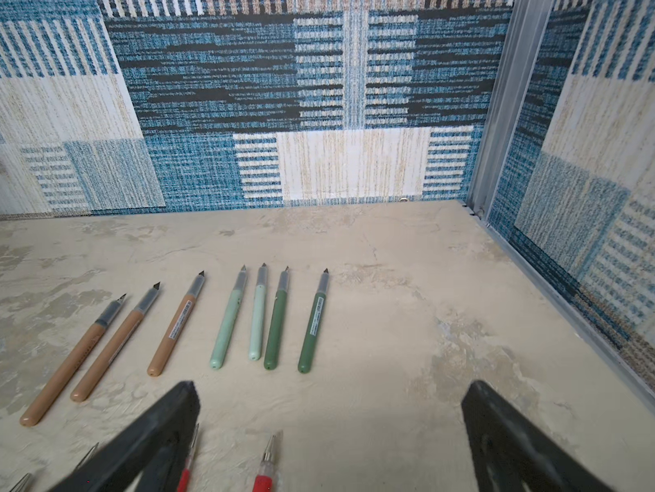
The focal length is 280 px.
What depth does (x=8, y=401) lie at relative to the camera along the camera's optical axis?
0.220 m

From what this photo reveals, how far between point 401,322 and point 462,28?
1.289 ft

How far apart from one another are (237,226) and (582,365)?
415mm

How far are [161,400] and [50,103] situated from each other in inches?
21.81

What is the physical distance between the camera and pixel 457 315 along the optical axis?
273mm

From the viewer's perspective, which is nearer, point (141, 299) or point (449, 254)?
point (141, 299)

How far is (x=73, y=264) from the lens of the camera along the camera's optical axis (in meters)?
0.358

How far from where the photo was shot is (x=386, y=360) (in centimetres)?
23.7

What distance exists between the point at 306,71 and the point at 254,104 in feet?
0.300

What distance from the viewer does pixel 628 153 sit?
260mm

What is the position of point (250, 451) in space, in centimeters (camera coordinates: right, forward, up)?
(-5.2, 18.8, -12.9)

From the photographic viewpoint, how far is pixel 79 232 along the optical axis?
1.385ft

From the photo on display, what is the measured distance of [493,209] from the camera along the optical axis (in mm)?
469

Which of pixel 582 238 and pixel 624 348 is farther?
pixel 582 238

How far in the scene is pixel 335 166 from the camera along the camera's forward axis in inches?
18.87

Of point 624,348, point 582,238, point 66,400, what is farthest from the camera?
point 582,238

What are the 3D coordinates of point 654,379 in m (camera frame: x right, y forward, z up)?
(0.297, 0.248, -0.113)

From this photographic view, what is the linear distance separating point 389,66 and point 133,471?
18.67 inches

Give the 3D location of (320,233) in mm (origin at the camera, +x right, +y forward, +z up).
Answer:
(-9, 399, 17)

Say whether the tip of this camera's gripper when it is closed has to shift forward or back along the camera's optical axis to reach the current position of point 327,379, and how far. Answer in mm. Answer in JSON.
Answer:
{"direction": "forward", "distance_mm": 130}

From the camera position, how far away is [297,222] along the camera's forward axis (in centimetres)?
42.3

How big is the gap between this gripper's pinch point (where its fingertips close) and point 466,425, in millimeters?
48

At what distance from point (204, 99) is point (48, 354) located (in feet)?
1.154

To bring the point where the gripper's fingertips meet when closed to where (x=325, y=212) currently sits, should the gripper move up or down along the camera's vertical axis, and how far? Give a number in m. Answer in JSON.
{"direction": "up", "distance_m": 0.099}

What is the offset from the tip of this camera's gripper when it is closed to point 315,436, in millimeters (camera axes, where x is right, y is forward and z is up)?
(-9, 98, -74)

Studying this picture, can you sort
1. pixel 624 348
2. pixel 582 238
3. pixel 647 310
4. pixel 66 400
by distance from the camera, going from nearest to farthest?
pixel 66 400 → pixel 647 310 → pixel 624 348 → pixel 582 238

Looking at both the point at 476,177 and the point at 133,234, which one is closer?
the point at 133,234
